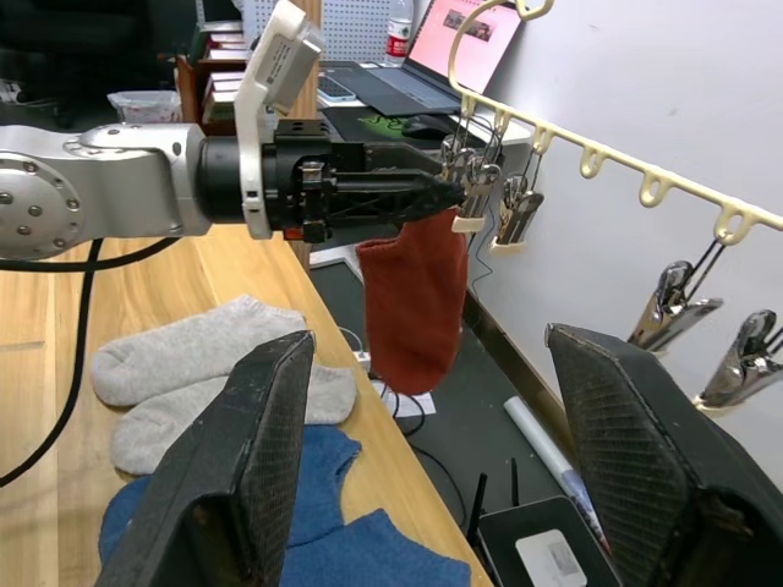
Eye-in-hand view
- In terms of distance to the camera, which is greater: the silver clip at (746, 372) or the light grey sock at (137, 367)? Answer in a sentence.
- The light grey sock is deeper.
